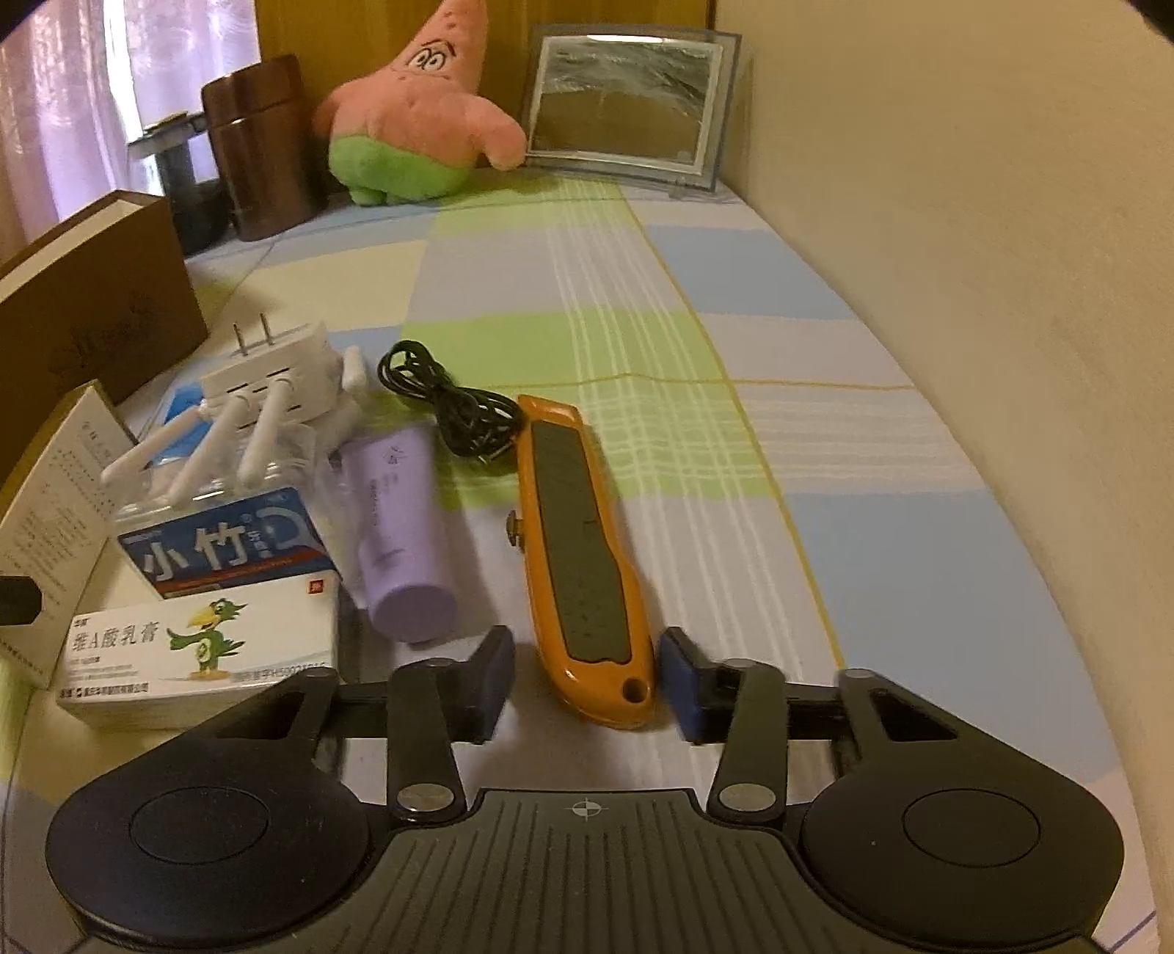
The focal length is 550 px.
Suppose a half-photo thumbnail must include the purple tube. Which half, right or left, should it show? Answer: Left.
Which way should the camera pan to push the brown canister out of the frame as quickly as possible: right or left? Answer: Right.
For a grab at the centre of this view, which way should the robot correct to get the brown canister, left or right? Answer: Left.
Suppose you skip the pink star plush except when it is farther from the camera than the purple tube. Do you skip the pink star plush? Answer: No.
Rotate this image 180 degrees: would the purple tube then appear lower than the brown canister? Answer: No.
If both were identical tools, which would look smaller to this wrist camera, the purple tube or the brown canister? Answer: The brown canister.
